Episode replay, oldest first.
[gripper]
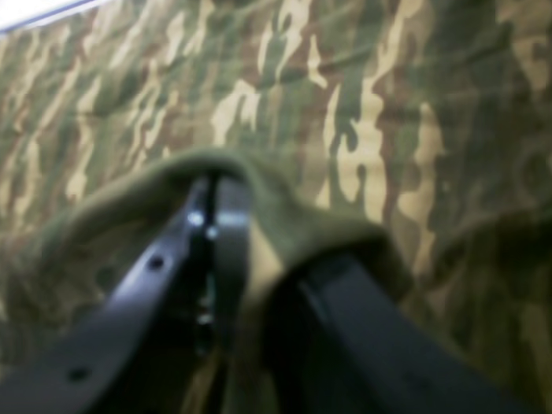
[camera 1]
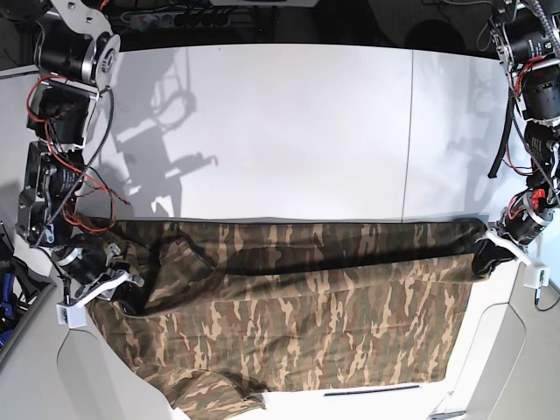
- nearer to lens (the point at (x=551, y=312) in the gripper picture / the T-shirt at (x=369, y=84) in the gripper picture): The point at (x=551, y=312) in the gripper picture
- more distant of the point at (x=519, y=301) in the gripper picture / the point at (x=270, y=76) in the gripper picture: The point at (x=270, y=76) in the gripper picture
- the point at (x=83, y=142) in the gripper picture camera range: 36.3 centimetres
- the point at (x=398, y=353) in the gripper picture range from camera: 6.3 centimetres
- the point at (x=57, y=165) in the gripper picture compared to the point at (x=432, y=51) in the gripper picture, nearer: The point at (x=432, y=51) in the gripper picture
